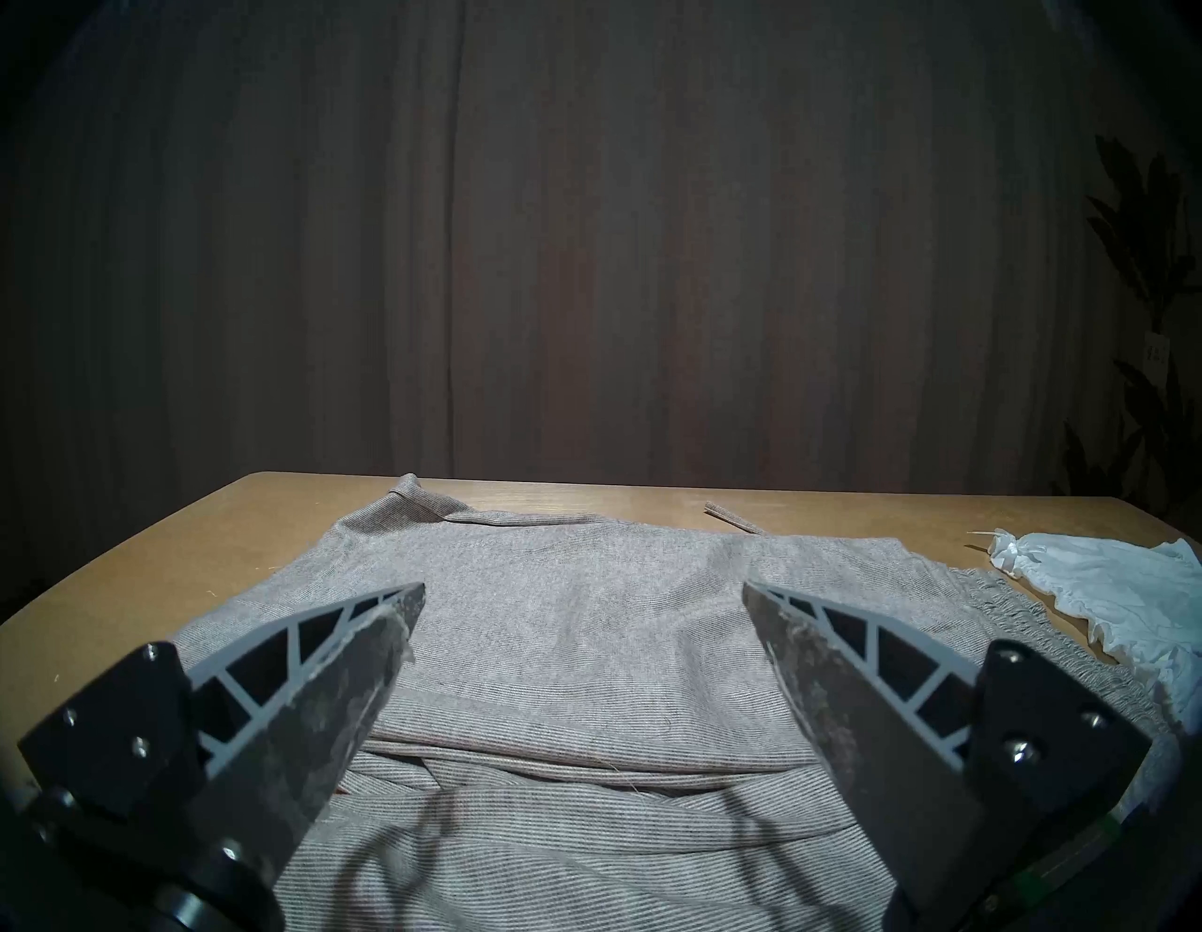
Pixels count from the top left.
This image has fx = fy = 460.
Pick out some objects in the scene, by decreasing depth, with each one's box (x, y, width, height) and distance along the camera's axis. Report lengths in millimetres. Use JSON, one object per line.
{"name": "dark gray curtain", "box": [0, 0, 1157, 579], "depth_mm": 902}
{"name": "gray striped cloth", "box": [175, 475, 1001, 455], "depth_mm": 167}

